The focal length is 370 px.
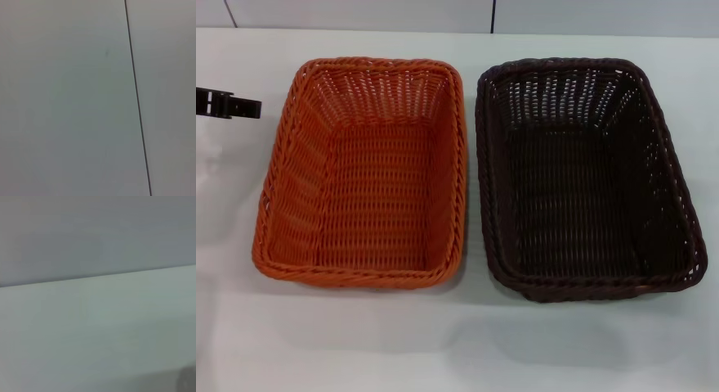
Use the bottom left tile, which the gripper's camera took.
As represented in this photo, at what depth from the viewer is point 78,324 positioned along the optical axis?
1.317ft

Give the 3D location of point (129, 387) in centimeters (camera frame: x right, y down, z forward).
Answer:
(3.0, 8.8, 34.8)

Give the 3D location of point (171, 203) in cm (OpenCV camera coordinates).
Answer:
(7.7, -9.5, 39.8)

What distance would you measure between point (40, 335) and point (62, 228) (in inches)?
4.58

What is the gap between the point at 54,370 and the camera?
1.182 feet

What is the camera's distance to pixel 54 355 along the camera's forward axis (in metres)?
0.373

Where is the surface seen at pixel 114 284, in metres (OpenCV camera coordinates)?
(0.020, -0.011, 0.444)

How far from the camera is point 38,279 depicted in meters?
0.446

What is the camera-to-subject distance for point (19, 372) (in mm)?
358

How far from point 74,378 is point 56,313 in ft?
0.284

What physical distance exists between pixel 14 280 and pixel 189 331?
0.208 meters

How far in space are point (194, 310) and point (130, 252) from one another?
0.100 metres

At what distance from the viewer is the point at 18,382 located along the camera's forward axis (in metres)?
0.350

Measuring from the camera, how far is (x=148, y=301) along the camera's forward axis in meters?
0.427

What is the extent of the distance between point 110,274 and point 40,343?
0.130 metres

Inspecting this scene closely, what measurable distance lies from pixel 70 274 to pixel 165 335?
0.446 feet

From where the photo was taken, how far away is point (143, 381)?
0.353m

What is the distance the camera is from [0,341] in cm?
38.4
